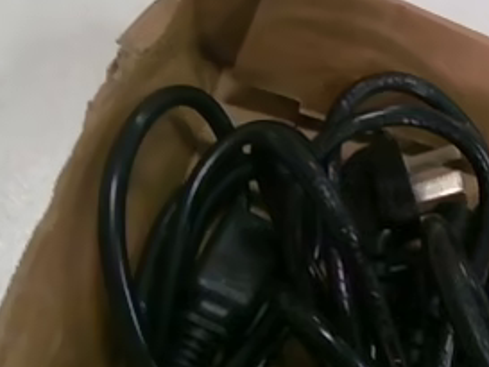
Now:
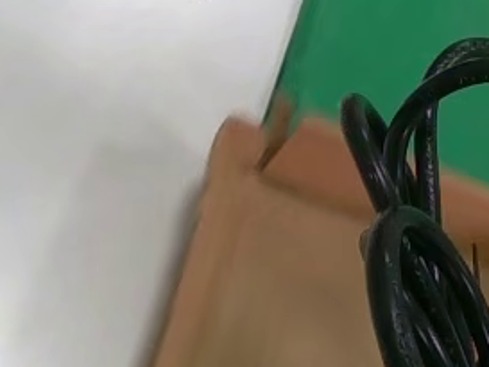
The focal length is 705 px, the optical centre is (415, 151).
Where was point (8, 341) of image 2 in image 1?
out of view
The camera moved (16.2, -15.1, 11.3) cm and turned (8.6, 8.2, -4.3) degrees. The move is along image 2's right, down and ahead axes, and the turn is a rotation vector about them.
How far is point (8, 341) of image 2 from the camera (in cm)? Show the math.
In image 1: out of view, so can't triangulate
Depth: about 27.0 cm
